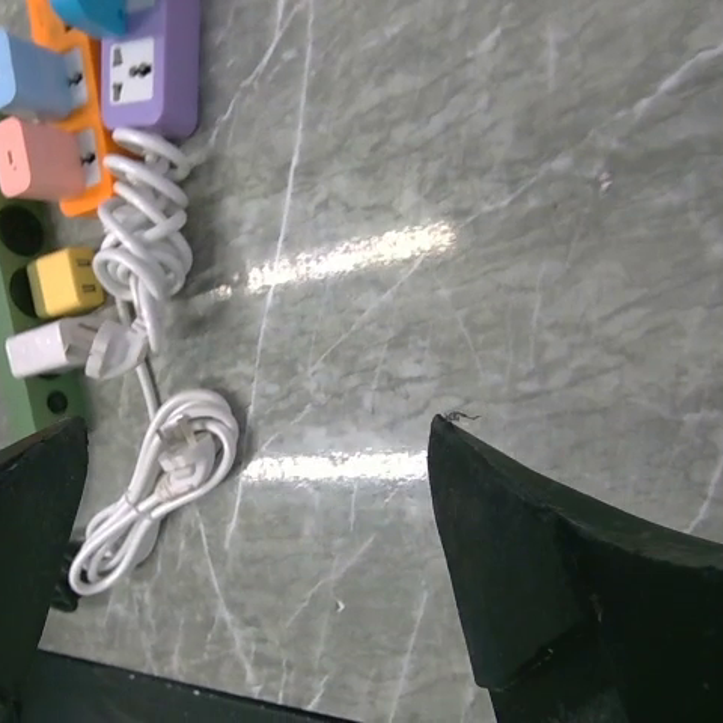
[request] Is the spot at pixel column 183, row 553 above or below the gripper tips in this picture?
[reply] below
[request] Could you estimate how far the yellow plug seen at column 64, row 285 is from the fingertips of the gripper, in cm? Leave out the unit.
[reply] 28.9
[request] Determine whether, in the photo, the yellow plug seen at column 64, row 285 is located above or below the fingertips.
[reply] above
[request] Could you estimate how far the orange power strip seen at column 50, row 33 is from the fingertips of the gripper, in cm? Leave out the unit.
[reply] 34.1
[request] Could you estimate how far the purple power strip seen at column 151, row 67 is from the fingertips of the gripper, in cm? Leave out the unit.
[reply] 26.9
